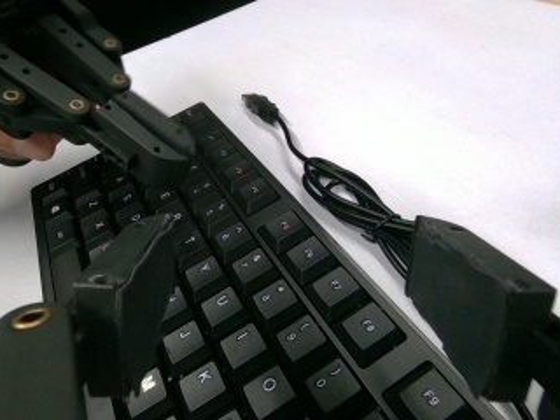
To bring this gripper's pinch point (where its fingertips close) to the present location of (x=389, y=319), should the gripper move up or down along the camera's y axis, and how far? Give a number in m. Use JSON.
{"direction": "down", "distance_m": 0.031}

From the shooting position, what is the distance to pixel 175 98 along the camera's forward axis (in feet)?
1.014

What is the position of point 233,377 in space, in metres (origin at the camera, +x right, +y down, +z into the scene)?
(-0.016, 0.059, 0.132)

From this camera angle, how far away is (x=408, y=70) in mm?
279

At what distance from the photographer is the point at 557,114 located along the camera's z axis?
0.742 feet

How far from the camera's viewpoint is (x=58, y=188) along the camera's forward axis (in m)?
0.224

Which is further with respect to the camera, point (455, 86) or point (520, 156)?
point (455, 86)

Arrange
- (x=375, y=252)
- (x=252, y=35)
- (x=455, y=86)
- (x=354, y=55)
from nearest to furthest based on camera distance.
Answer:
(x=375, y=252), (x=455, y=86), (x=354, y=55), (x=252, y=35)

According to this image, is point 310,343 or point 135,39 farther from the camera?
point 135,39

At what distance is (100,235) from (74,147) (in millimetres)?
128

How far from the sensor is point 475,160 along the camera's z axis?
211mm

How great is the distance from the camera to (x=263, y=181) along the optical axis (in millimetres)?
194

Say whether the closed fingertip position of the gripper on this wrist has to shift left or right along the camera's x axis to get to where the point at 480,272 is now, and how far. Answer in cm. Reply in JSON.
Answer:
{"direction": "right", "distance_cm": 3.6}

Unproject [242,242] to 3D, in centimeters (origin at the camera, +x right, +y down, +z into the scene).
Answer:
(-1.7, 1.4, 16.9)

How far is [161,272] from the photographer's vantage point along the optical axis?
82 mm

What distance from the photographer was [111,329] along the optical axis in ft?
0.202

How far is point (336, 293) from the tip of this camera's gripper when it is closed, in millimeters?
45

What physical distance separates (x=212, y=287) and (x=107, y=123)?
8.0 cm

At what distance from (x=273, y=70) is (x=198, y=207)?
0.170 metres

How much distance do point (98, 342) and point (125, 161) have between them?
109 mm

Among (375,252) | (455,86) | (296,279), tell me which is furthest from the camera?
(455,86)

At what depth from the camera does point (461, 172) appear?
20.7 centimetres

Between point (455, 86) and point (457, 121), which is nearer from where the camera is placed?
point (457, 121)

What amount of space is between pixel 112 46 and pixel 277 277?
0.130 m

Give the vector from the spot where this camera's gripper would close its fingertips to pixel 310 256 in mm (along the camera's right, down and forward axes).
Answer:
(12, 13, 45)

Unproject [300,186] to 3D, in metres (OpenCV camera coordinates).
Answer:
(0.011, -0.013, 0.218)

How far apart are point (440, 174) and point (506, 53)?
0.434 ft
